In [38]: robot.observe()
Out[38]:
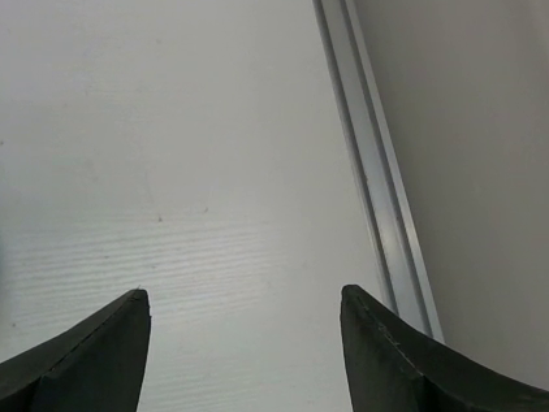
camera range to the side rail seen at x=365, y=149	49.9 centimeters.
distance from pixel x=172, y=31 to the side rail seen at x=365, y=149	20.6 centimeters.
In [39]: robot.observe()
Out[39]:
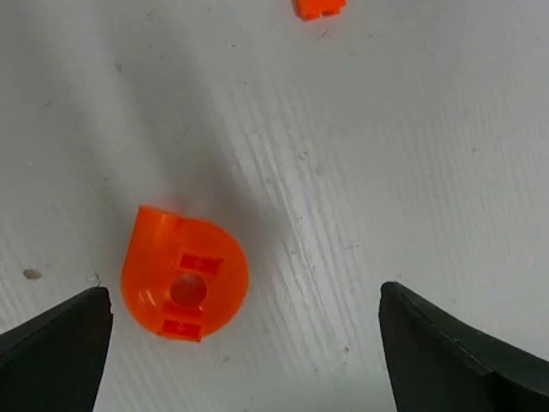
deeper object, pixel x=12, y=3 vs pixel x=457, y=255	Pixel x=457, y=255.
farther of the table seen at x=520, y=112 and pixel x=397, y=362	The table seen at x=520, y=112.
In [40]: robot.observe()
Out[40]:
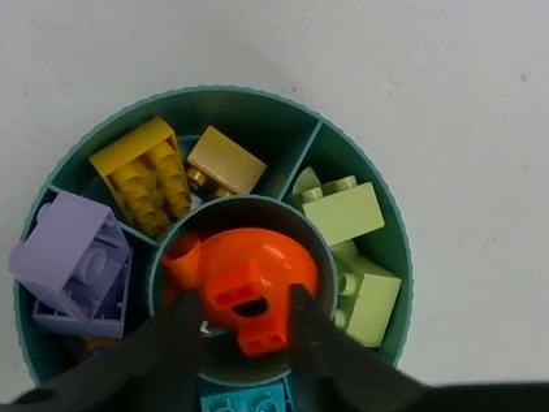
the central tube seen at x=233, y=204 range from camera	16.7 centimeters.
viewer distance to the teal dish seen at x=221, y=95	19.8 centimeters.
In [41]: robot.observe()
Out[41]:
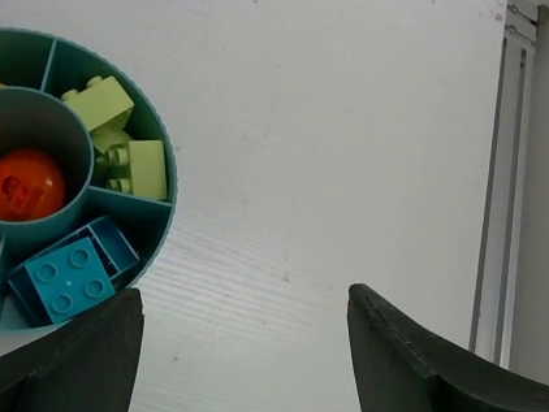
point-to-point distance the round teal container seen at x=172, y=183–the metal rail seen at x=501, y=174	38.3 centimeters.
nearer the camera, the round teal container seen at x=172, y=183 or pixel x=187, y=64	The round teal container seen at x=172, y=183.
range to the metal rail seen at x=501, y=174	52.5 centimeters.
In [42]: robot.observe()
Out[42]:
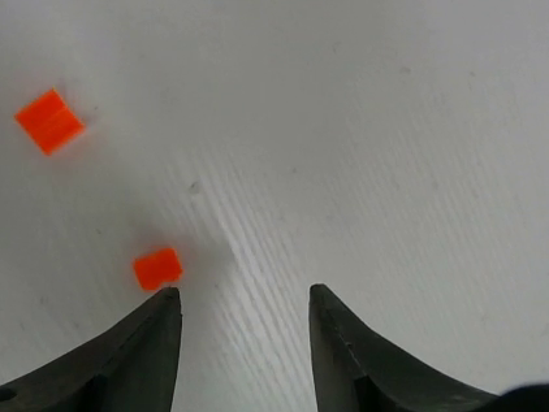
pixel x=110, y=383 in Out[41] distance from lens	11.4 centimeters.
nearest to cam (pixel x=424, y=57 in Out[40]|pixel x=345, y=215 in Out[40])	Pixel x=345, y=215 in Out[40].
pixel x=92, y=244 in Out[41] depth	26.2 centimeters.
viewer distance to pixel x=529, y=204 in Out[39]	22.4 centimeters.
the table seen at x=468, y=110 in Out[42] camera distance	22.8 centimeters.
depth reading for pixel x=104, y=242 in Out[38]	36.5 centimeters.
